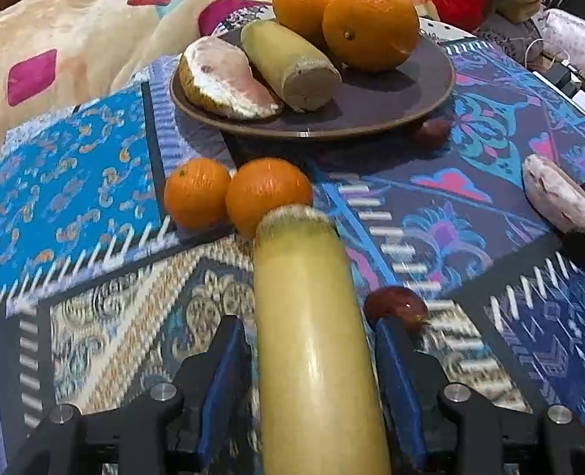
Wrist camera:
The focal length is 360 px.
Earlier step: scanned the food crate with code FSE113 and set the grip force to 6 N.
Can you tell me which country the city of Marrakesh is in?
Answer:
Marrakesh is in Morocco.
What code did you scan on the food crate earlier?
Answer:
The code on the food crate was FSE113.
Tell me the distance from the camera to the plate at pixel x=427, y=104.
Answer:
Approximately 17.9 centimetres.
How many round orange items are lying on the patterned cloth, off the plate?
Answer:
There are two round orange items on the cloth.
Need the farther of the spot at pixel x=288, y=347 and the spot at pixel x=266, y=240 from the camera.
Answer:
The spot at pixel x=266, y=240 is further away.
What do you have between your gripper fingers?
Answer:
A long, pale green item that looks like a cucumber is between my fingers.
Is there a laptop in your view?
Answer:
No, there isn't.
